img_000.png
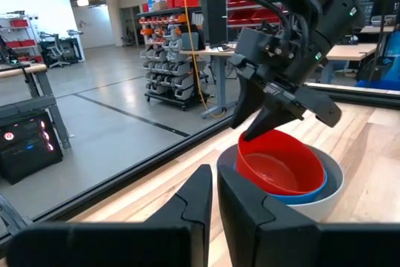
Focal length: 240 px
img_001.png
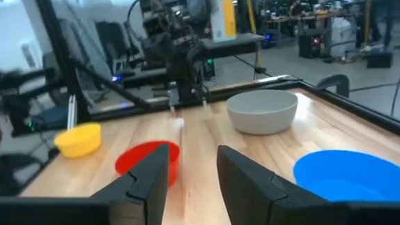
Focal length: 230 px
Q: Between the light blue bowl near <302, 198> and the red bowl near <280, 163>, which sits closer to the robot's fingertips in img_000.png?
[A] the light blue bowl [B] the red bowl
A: A
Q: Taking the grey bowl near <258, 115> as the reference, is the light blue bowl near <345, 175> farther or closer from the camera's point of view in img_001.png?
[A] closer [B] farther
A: A
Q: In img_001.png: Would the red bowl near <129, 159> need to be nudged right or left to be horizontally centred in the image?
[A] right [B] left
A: A
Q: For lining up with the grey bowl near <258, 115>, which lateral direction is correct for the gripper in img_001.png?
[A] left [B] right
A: B
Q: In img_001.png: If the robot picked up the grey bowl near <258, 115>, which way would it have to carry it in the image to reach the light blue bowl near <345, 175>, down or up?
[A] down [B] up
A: A
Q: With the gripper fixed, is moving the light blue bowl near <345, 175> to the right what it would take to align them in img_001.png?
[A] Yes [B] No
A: B
